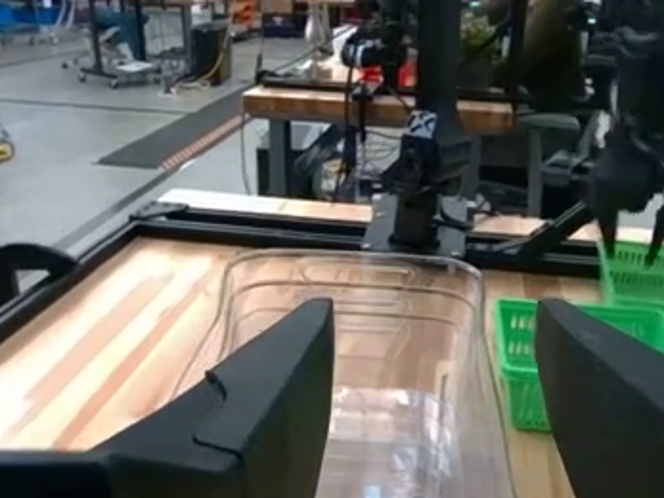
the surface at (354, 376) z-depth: 56.8 centimetres
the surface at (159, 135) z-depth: 439.5 centimetres
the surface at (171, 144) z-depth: 420.8 centimetres
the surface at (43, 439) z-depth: 50.6 centimetres
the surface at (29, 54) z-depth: 610.0 centimetres
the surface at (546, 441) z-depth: 48.5 centimetres
